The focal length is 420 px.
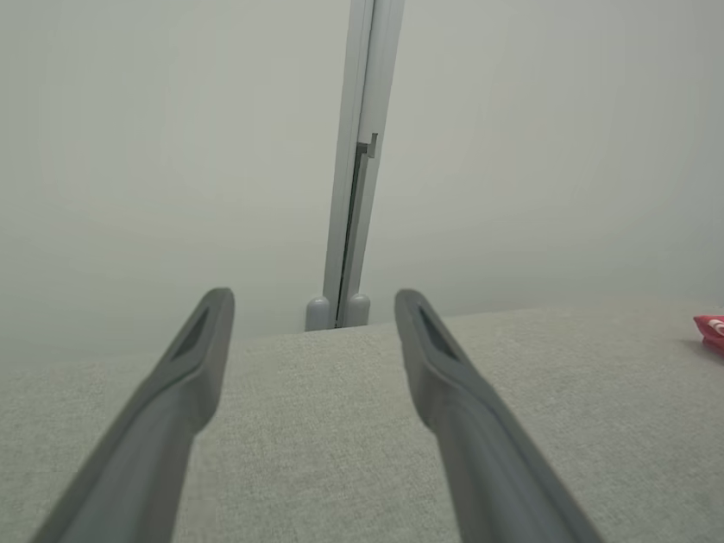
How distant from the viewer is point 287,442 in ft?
0.848

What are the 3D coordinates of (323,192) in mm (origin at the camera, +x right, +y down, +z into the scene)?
(-57, -113, 607)

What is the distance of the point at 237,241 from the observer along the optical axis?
1.938ft

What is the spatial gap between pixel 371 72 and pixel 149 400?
1.884 feet

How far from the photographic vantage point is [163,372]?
7.2 cm

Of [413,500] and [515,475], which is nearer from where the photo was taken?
[515,475]

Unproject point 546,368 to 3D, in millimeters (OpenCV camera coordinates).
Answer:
(155, 82, 367)

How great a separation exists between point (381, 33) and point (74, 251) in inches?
19.29

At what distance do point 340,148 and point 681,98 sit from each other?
619 millimetres

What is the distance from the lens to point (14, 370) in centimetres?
29.9

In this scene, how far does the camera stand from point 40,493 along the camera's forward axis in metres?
0.204

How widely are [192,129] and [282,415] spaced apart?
390 millimetres

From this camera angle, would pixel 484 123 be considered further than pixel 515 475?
Yes

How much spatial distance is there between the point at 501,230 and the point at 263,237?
41.4cm

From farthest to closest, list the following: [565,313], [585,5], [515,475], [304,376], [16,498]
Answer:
[585,5]
[565,313]
[304,376]
[16,498]
[515,475]

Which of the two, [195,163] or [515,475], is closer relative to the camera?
[515,475]

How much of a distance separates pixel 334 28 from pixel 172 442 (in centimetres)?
56.0

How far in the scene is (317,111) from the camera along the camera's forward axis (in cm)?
55.6

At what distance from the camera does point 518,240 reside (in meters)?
0.778

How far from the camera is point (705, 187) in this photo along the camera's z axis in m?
0.884

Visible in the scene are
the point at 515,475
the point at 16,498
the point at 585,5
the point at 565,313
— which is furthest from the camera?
the point at 585,5

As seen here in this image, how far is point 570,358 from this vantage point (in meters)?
0.389

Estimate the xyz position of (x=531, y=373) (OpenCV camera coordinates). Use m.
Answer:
(0.139, 0.085, 0.359)
